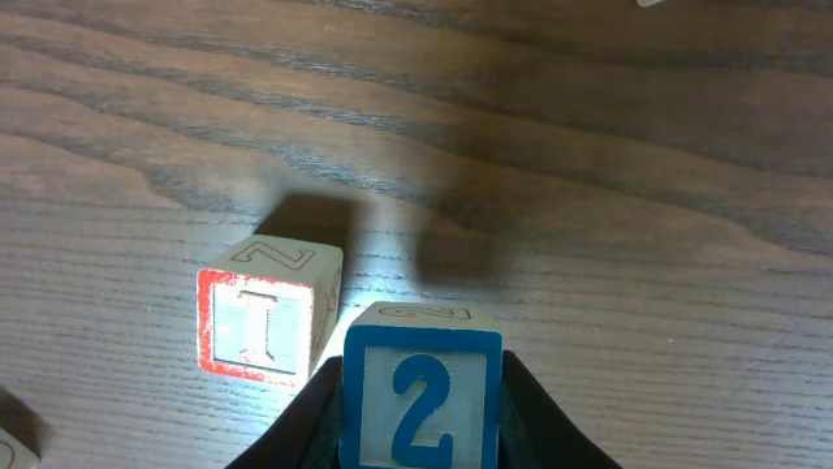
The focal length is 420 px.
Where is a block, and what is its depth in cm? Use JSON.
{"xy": [423, 349], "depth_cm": 7.7}
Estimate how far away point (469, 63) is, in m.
0.114
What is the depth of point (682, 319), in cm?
12.8
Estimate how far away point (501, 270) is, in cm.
12.9
